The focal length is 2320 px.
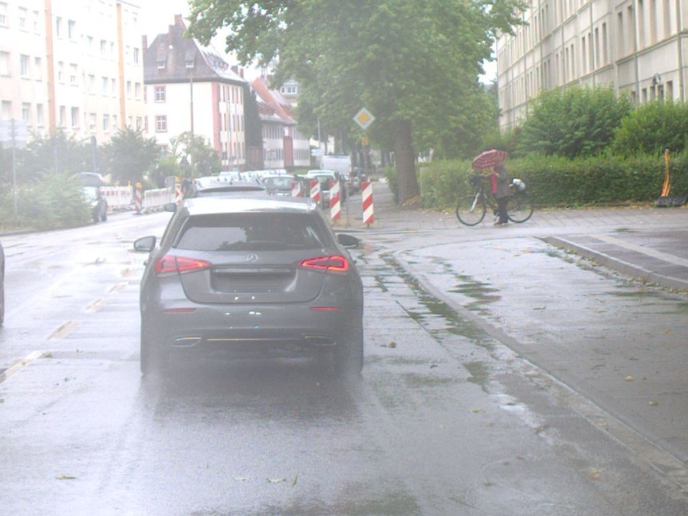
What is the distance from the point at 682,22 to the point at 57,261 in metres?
56.6

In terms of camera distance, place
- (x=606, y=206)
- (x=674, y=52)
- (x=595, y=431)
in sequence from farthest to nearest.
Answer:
1. (x=674, y=52)
2. (x=606, y=206)
3. (x=595, y=431)

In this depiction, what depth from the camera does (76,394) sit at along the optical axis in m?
17.3

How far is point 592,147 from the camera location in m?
65.0

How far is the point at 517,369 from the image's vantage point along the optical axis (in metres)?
19.0

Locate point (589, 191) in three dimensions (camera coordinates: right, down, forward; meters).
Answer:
(6.54, -1.75, 62.17)

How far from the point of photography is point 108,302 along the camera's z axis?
1736cm

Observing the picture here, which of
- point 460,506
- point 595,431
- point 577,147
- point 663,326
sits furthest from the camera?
point 577,147

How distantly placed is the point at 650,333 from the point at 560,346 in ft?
5.87

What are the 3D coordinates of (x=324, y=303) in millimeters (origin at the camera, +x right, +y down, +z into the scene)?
(-147, 343, 17470)

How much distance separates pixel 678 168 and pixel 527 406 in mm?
44416

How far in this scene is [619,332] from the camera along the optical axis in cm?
2244

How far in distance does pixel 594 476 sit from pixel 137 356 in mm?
6082

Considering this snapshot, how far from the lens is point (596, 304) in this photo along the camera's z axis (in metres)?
27.3

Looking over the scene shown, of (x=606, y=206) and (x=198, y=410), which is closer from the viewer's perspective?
(x=198, y=410)

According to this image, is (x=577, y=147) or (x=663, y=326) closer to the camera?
(x=663, y=326)

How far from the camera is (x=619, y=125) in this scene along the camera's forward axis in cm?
6484

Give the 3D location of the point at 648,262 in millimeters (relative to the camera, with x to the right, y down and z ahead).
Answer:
(4445, 62, 34144)

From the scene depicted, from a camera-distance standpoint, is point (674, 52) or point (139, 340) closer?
point (139, 340)

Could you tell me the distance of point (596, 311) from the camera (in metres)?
25.9

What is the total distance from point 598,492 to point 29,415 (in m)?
5.05

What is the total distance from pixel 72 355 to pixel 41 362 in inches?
27.6

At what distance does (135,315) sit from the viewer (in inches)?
685
